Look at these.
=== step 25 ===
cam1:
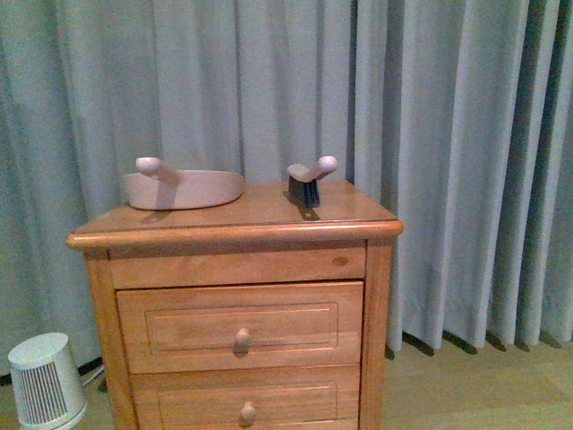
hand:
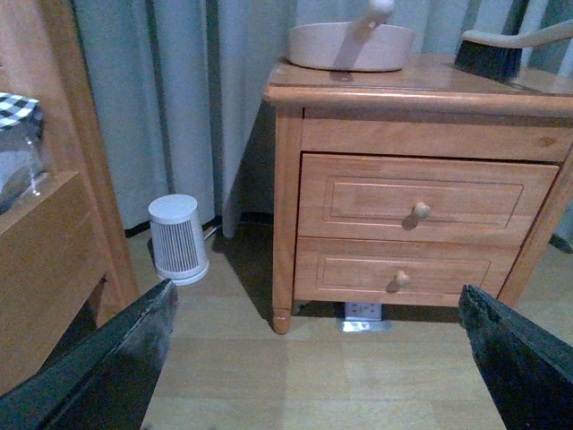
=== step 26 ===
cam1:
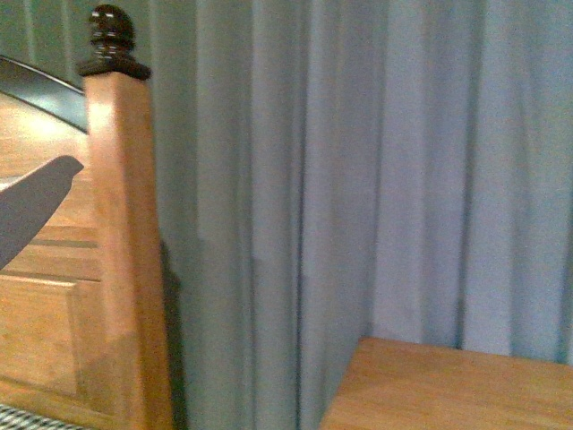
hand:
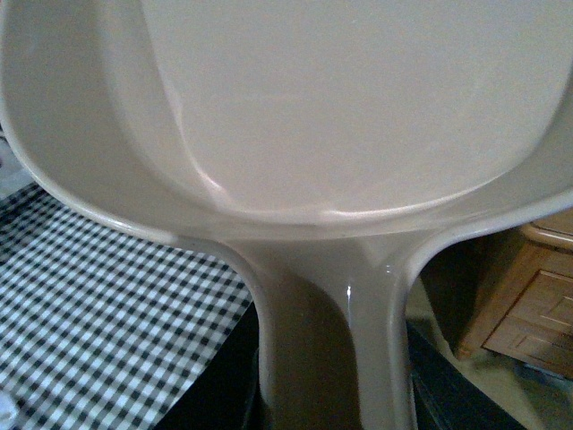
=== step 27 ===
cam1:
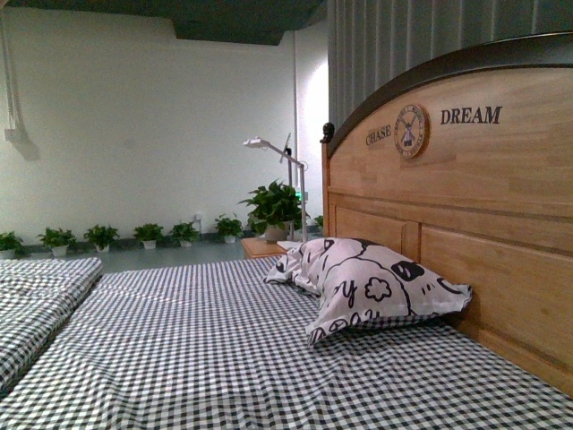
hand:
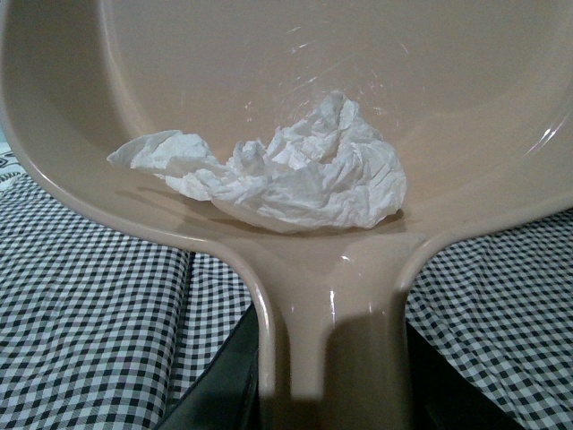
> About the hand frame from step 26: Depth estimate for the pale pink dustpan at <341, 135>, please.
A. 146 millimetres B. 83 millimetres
A
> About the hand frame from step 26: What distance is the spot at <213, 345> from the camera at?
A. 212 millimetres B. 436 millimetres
B
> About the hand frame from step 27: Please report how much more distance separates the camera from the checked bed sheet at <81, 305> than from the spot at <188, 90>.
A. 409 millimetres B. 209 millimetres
A
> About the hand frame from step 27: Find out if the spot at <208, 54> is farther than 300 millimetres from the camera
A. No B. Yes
A
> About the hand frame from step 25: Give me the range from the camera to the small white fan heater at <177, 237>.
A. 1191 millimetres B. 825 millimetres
B
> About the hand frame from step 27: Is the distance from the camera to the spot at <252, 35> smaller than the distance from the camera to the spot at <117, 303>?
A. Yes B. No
A
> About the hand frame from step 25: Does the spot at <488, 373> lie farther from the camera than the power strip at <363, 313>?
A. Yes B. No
B
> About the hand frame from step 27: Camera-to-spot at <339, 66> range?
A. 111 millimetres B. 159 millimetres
B
